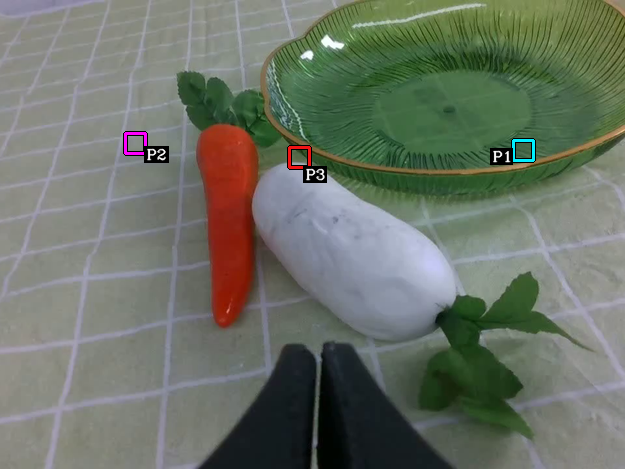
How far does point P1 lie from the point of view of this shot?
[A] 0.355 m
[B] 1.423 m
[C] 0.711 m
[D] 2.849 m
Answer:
[A]
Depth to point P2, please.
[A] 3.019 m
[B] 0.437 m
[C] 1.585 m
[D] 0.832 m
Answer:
[B]
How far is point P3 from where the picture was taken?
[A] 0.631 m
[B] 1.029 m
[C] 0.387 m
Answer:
[C]
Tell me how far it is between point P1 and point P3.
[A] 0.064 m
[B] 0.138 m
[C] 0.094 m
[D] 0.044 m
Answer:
[B]
